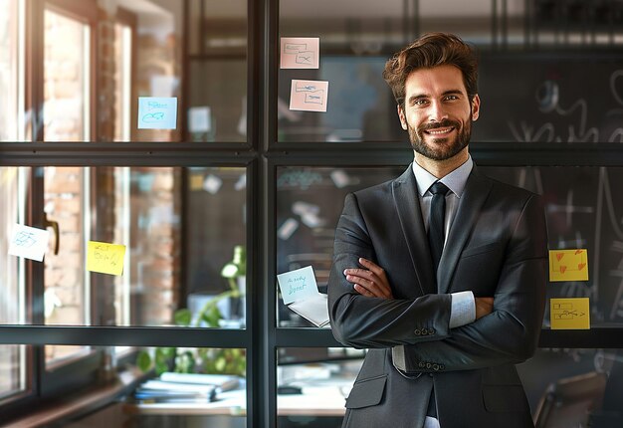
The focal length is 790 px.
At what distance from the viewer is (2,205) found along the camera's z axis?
3.37 meters

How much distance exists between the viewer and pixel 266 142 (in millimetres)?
2600

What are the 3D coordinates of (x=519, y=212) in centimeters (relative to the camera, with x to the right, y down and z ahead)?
(52, 0, 198)

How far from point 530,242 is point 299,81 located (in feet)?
3.39

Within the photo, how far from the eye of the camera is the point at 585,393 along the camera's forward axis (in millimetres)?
2930

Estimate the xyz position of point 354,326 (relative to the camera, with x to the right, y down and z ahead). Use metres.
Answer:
(0.11, 0.28, 1.93)

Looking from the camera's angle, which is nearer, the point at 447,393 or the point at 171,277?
the point at 447,393

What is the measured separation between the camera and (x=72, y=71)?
4.55 m

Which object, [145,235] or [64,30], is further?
[145,235]

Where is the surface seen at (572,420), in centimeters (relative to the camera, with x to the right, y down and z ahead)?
(91, 72, 272)

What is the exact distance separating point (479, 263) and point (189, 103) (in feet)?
13.6

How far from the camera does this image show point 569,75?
9.28 feet

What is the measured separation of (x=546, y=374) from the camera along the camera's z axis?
3365 millimetres

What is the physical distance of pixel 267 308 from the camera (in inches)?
101

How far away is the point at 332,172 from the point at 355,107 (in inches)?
32.6

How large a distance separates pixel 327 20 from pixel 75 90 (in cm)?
226

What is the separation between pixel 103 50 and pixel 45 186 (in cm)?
197

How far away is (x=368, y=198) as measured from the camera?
212 cm

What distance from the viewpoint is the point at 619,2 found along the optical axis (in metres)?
2.93

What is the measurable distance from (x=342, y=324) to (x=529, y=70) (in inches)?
56.0

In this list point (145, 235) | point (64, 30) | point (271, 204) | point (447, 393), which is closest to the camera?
point (447, 393)

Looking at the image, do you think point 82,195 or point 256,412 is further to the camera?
point 82,195

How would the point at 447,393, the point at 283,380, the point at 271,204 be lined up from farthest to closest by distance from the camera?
the point at 283,380, the point at 271,204, the point at 447,393
